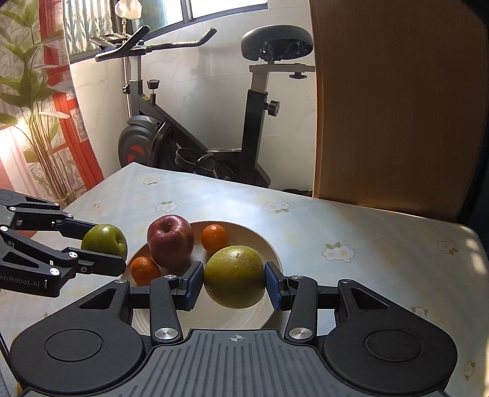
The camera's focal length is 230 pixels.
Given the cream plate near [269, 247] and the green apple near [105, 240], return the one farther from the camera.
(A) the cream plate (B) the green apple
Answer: (A) the cream plate
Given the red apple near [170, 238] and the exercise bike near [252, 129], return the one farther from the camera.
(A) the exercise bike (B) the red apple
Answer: (A) the exercise bike
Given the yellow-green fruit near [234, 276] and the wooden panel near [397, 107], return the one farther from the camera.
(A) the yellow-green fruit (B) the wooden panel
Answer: (B) the wooden panel
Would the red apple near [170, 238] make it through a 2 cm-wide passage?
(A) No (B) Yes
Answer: (A) No
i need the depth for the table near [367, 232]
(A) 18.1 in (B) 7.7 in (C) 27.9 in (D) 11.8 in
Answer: (D) 11.8 in
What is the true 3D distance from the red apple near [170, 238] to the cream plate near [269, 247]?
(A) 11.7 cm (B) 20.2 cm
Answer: (A) 11.7 cm
